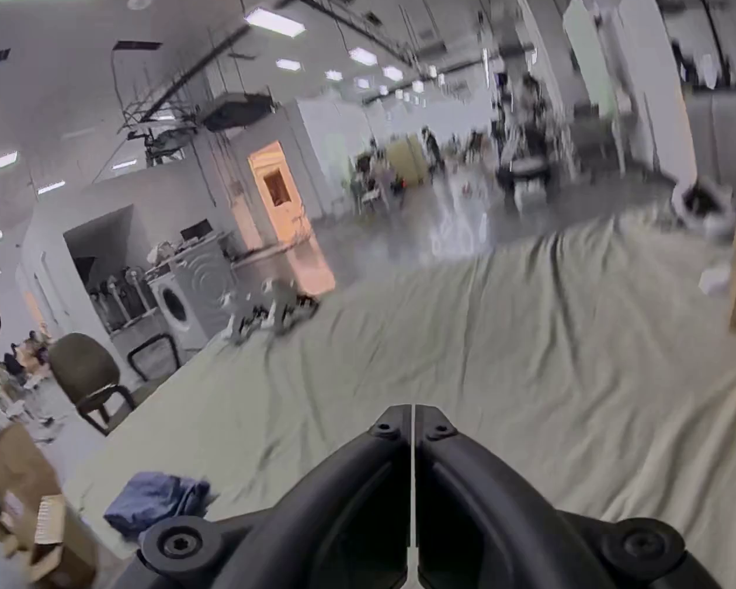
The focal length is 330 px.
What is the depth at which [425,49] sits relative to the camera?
5963mm

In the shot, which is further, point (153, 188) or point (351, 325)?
point (153, 188)

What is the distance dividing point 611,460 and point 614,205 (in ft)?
9.224

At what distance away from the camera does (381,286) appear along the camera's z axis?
3.839 feet

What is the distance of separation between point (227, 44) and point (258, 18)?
123.2 cm

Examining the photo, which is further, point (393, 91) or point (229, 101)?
point (393, 91)

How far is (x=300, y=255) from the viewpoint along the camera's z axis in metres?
5.641

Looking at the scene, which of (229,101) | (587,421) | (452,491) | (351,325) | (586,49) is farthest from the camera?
(229,101)

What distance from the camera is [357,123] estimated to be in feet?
23.086

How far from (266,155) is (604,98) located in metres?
6.894

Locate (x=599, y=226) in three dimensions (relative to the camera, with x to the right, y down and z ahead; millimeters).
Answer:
(739, -213, 875)

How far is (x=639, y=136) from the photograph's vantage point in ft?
8.433

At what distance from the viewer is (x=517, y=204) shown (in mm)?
3232

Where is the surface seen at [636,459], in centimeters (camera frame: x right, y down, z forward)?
(31.4, 21.0, 28.0)

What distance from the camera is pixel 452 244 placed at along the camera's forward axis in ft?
9.976

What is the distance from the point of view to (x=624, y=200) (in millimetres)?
2236

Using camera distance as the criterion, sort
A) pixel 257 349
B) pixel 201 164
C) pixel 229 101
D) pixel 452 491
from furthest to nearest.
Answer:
pixel 201 164 > pixel 229 101 > pixel 257 349 > pixel 452 491

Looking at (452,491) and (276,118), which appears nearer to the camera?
(452,491)

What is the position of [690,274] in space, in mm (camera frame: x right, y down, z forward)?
(675, -31, 473)

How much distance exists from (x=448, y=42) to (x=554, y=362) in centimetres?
777.8

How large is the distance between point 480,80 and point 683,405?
7.455 meters

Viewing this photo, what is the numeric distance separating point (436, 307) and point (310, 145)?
7032 mm

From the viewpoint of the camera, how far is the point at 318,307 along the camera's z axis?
1217 millimetres
